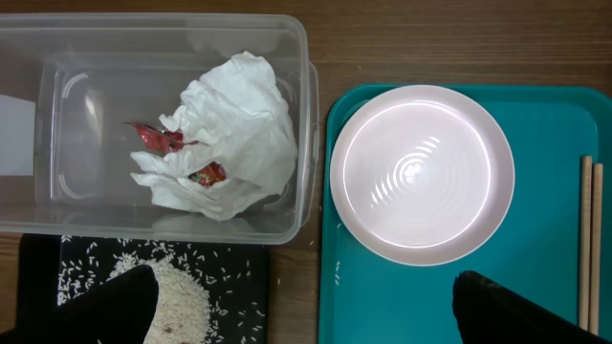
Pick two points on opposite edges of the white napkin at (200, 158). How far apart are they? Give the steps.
Actual span ≈ 15.8 cm
Edge pixels: (152, 189), (287, 105)
Span in pixels = √((287 − 152)² + (189 − 105)²) = 159 px
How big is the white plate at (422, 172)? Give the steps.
Actual span ≈ 18.3 cm
Edge pixels: (358, 239), (486, 111)
Span in pixels = √((486 − 358)² + (239 − 111)²) = 181 px
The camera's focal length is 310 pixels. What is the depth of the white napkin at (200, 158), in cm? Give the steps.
Depth = focal length × actual span / span in pixels = 310 × 15.8 / 159 = 30.8 cm
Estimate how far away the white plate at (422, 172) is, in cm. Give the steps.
Depth = focal length × actual span / span in pixels = 310 × 18.3 / 181 = 31.3 cm
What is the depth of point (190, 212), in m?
0.334
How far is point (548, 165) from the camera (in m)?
0.328
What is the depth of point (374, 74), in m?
0.344
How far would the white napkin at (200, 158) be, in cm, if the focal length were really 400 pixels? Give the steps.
Depth = focal length × actual span / span in pixels = 400 × 15.8 / 159 = 39.7 cm
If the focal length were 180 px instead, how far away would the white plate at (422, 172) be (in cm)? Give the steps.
Depth = focal length × actual span / span in pixels = 180 × 18.3 / 181 = 18.2 cm
